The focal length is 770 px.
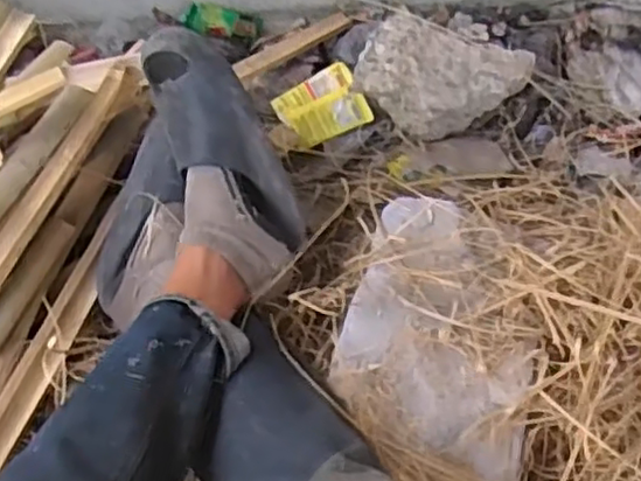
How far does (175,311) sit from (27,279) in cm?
22.1

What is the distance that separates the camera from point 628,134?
1.059 metres

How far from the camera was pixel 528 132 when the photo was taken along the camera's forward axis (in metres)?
1.067

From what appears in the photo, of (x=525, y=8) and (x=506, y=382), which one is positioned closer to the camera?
(x=506, y=382)

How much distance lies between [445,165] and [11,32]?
570 mm

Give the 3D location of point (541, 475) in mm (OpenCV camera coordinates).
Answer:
(213, 227, 729)

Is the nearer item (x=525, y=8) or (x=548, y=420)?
(x=548, y=420)

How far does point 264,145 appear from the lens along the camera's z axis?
825mm

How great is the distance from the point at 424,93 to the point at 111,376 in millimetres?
600

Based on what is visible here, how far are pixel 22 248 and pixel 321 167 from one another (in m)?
0.413

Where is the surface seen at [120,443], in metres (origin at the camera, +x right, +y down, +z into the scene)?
(-0.153, 0.156, 0.592)

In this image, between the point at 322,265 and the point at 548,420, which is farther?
the point at 322,265

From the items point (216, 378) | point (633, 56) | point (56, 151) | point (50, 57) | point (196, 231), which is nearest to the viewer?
point (216, 378)

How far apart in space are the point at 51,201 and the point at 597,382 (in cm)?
60.1

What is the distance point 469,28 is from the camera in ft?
3.850

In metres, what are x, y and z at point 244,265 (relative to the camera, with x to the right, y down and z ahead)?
(-0.077, 0.026, 0.787)

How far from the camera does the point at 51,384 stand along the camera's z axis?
0.807 metres

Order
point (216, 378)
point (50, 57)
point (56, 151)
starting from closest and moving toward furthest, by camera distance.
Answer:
point (216, 378) < point (56, 151) < point (50, 57)

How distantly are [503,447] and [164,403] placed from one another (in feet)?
1.015

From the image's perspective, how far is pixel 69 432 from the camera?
58.8 centimetres

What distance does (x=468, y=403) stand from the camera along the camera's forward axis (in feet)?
2.359

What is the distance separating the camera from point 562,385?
71.0 cm

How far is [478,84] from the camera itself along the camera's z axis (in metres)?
1.047
